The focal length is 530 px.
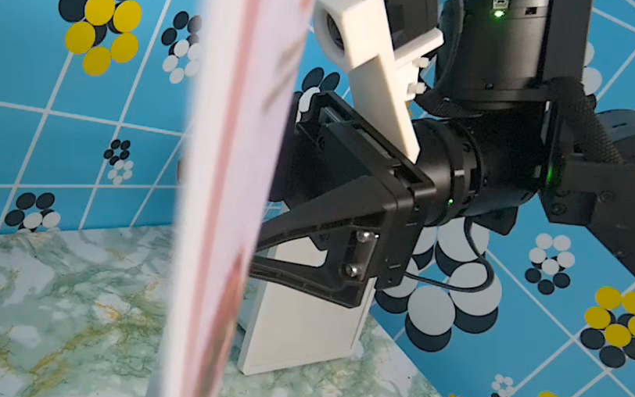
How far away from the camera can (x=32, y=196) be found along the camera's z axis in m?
0.574

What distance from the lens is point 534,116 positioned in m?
0.345

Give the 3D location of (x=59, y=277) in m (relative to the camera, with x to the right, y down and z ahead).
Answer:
(-0.311, 0.088, 0.581)

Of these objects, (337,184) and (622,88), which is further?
(622,88)

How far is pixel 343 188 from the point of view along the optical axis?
10.54 inches

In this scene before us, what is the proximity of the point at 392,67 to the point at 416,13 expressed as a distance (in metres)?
0.022

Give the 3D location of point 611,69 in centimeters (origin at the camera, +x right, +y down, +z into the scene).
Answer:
(36.0, -15.2, 81.6)

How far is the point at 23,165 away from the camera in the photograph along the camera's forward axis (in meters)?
0.541

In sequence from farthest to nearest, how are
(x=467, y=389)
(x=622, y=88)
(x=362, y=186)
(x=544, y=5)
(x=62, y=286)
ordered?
(x=467, y=389) > (x=622, y=88) > (x=62, y=286) > (x=544, y=5) > (x=362, y=186)

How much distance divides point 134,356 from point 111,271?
0.132 meters

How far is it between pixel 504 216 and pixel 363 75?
143 mm

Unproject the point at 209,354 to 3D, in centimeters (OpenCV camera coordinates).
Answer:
(-1.7, 2.4, 8.3)

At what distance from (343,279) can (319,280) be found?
0.012 meters

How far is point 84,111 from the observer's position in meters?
0.558

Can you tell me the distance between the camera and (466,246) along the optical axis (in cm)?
91.8

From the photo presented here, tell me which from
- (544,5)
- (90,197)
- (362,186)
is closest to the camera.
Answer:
(362,186)

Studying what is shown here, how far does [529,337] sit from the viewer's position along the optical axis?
876 millimetres

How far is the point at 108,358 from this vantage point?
21.23 inches

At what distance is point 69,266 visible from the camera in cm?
60.8

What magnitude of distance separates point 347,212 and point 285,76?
0.552 feet

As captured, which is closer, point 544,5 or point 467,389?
point 544,5

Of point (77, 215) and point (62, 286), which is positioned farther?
point (77, 215)

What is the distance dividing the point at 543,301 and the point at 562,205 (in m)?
0.594
